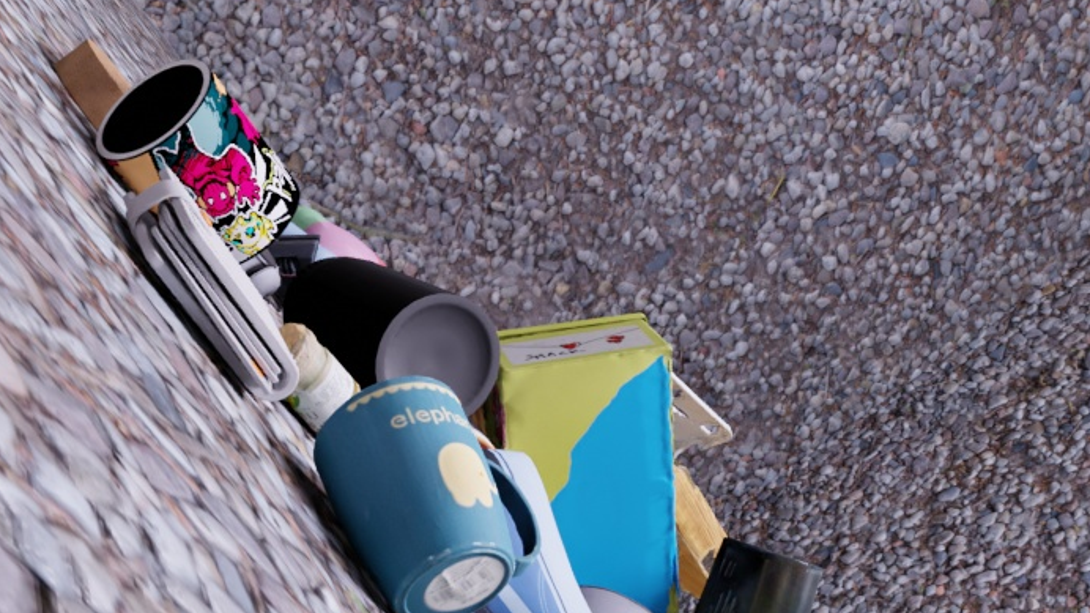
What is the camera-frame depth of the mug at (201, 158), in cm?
89.1
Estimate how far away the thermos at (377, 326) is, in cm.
97.7
